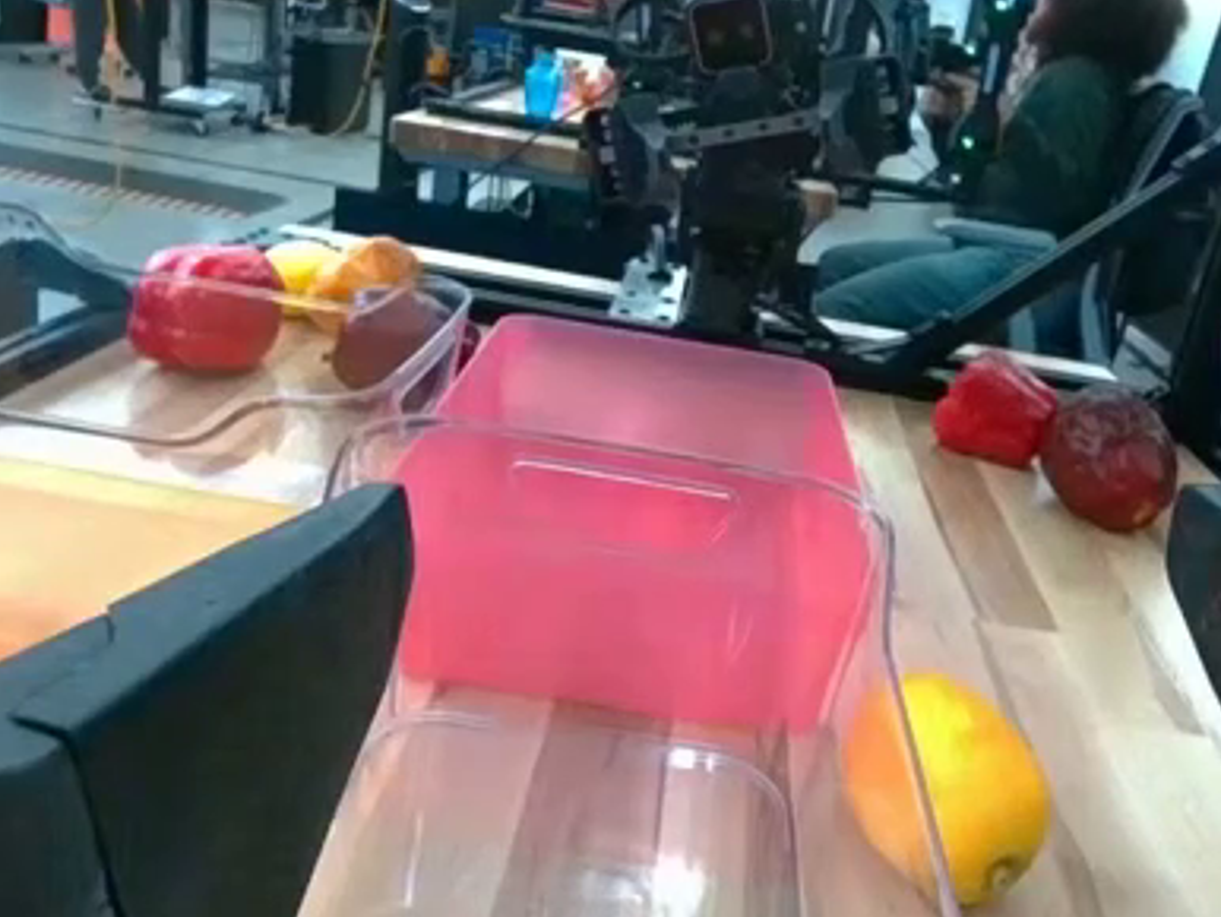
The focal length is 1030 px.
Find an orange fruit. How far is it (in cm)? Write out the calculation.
Position in the image: (374, 267)
Edge pixels: (323, 299), (407, 250)
Span in the image = sqrt((407 - 323)^2 + (299 - 250)^2) = 97 px
True span: about 6.6 cm
Depth = focal length * true span / span in the image = 1030 * 6.6 / 97 = 70.1 cm
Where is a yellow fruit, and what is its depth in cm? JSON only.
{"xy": [979, 766], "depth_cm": 31.0}
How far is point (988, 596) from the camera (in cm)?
50.2
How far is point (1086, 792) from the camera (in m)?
0.372
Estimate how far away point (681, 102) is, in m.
0.592
